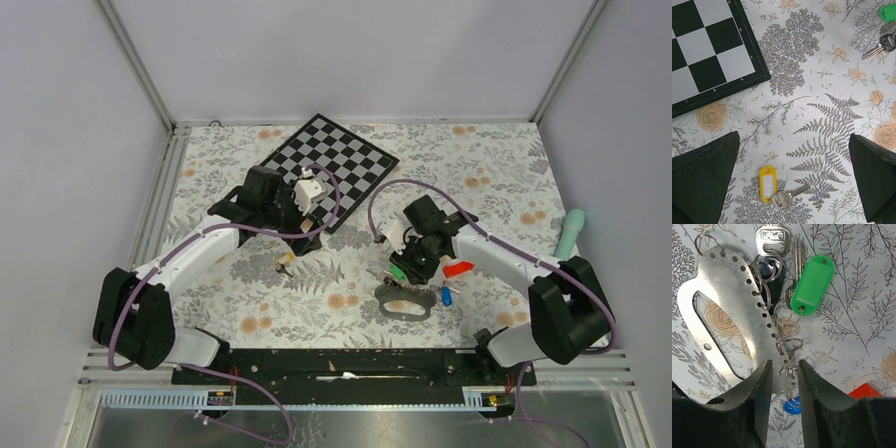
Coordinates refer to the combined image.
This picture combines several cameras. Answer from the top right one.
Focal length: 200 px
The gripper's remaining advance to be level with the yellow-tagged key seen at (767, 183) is 1.6cm.
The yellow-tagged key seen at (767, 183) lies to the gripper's left.
